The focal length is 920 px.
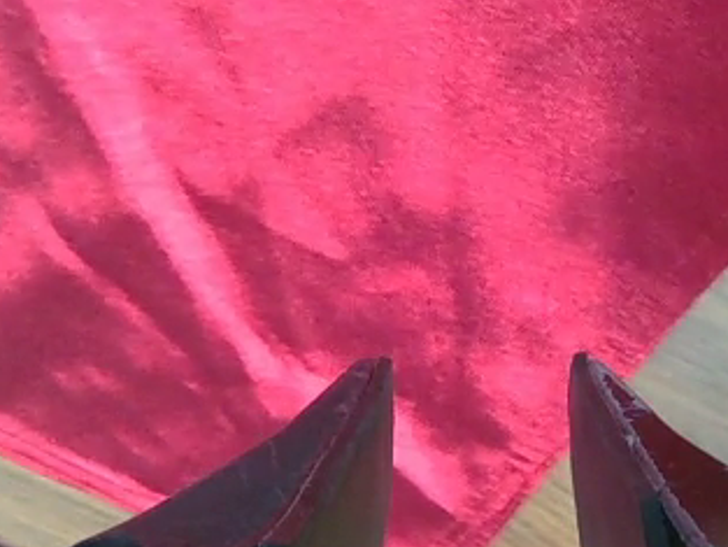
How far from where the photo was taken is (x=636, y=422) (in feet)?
0.354

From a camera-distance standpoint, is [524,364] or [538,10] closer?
[538,10]

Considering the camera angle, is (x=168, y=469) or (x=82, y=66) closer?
(x=82, y=66)

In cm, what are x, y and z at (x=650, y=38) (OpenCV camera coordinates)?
(4.6, -3.8, 14.3)

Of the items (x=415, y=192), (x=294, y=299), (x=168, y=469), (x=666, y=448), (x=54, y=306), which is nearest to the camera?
(x=666, y=448)

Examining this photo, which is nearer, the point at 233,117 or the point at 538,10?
the point at 538,10

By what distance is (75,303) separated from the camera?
217 mm

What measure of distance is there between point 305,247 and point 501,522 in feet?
0.282

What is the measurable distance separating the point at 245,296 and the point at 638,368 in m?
0.085

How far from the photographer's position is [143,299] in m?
0.210

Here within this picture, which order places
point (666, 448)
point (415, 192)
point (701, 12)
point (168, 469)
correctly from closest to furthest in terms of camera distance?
point (666, 448) < point (701, 12) < point (415, 192) < point (168, 469)

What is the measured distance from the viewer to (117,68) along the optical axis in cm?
17.7

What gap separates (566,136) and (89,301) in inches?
4.57

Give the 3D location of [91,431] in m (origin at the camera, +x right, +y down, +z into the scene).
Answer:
(-0.068, 0.040, 0.243)

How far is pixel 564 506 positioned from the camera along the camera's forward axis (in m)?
0.213

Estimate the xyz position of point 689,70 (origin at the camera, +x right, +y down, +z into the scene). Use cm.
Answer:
(5.3, -3.3, 14.4)

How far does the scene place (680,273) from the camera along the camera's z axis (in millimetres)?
167

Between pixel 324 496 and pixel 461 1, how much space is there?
9.1 cm

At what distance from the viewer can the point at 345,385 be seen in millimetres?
130

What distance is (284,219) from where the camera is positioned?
186mm

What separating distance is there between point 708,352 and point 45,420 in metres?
0.165

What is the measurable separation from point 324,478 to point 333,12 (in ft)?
0.297

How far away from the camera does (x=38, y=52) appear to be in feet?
0.592
